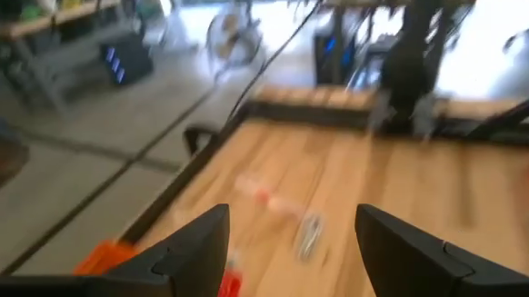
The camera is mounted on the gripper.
Q1. Distance and direction, both horizontal and vertical, from the gripper's aim to the point at [309, 233], in inches? Reply in plain English.
A1. Getting the TCP in line with the point at [309, 233] takes 1.9 inches to the right and 7.8 inches down.

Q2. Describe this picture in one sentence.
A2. A blurry view over a wooden tabletop with a dark edge and a few small blurred items on it, with dark gripper fingers in the foreground and a cluttered room with a fan behind.

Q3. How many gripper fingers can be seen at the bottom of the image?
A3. Two

